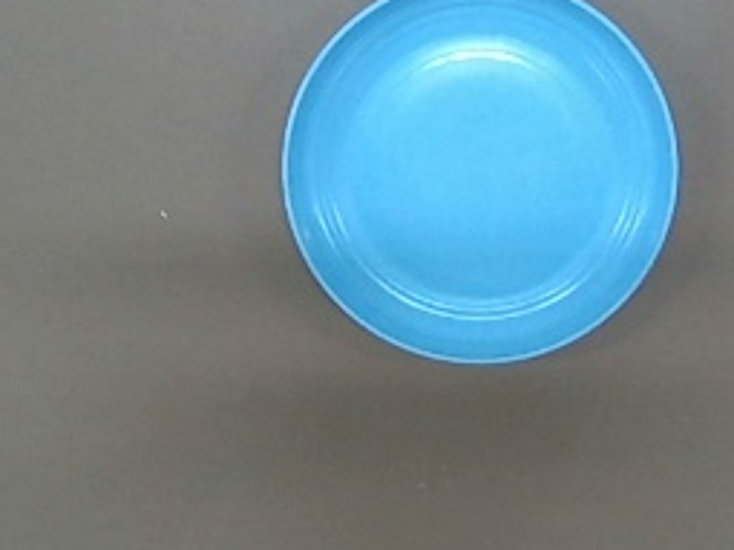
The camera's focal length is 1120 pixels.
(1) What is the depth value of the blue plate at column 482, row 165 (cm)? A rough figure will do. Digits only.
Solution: 57
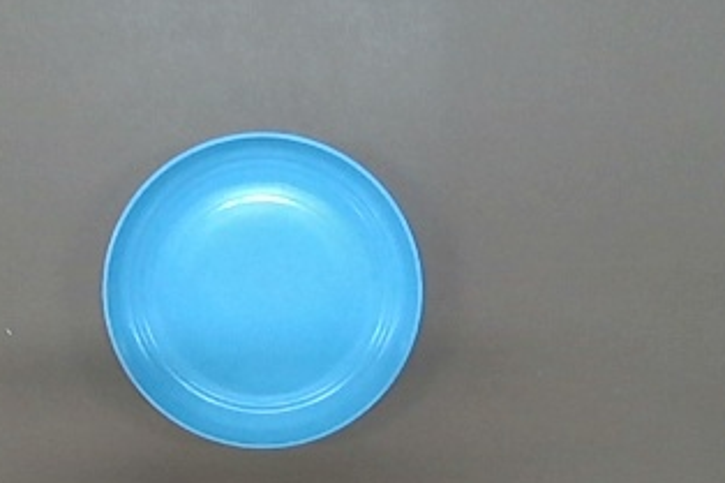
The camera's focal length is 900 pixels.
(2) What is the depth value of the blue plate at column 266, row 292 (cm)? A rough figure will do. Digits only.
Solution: 57
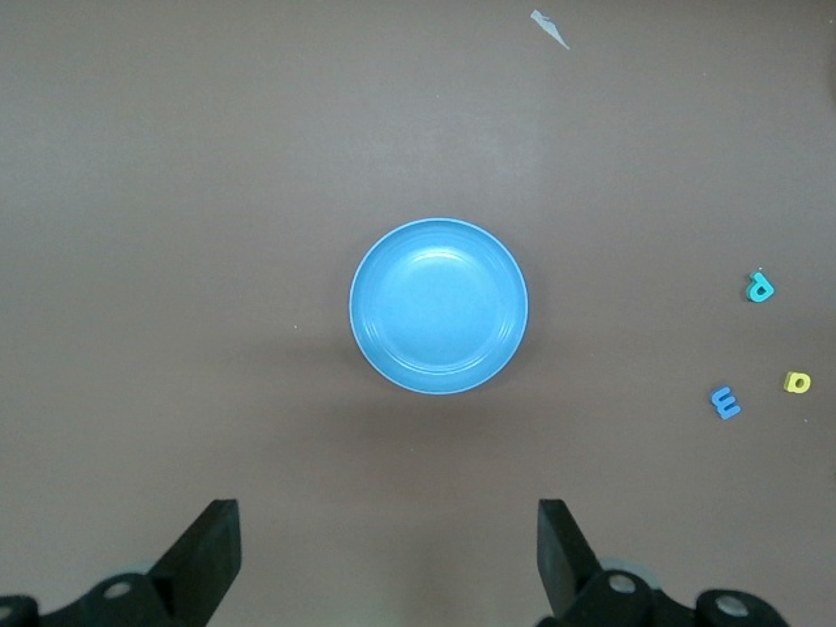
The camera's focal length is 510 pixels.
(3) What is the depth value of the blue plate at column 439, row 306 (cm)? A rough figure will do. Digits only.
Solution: 58
